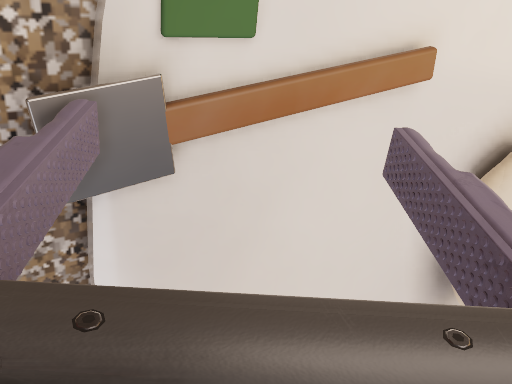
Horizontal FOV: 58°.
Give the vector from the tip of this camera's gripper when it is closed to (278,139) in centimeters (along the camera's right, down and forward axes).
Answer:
(1.8, -0.8, 7.2)

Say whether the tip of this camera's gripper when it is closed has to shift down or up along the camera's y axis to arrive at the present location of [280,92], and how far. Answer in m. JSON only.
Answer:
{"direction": "up", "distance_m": 0.031}

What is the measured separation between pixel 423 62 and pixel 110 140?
20.2cm

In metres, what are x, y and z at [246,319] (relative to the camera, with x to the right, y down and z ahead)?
(-0.002, 0.020, 0.074)

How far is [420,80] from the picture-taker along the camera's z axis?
0.305 meters

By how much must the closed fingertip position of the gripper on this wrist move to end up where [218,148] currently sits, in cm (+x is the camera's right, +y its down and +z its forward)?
(-1.7, -0.1, 5.3)

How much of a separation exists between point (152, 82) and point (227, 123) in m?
0.047

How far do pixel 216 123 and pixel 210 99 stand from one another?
0.045 feet

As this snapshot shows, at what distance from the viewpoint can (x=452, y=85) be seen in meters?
0.345

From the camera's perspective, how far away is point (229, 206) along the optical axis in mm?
283

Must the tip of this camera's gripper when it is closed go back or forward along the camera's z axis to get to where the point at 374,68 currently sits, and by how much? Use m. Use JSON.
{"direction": "forward", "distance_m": 0.073}

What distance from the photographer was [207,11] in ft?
0.713

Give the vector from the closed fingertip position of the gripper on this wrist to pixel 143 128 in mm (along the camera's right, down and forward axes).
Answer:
(-50, -7, 17)

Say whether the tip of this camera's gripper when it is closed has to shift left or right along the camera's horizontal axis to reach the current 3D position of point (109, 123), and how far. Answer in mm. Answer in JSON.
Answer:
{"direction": "left", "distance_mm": 64}

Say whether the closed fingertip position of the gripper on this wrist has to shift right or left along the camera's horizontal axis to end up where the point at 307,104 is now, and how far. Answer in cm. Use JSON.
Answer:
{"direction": "right", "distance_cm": 3.4}

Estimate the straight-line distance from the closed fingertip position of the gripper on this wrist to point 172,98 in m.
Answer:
0.052

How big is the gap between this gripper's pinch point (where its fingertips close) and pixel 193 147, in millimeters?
54

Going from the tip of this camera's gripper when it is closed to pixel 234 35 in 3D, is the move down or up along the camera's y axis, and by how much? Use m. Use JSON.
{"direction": "up", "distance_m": 0.054}

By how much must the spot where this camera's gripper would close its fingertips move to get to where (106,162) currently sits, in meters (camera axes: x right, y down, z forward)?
(-0.068, 0.009, 0.016)

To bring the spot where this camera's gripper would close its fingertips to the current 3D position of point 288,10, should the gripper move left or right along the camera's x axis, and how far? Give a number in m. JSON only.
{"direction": "right", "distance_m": 0.021}
